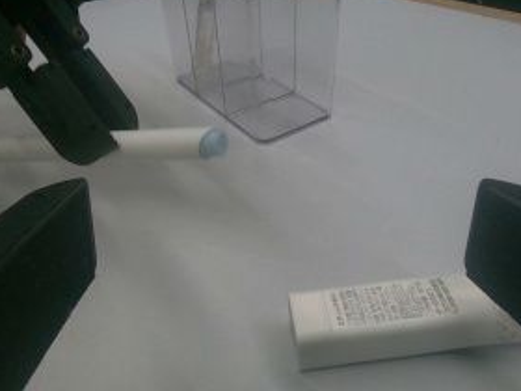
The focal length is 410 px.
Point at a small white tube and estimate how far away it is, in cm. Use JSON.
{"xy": [421, 315], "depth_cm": 12.8}
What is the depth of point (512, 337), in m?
0.13
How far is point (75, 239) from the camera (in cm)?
7.3
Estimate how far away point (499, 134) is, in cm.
24.0
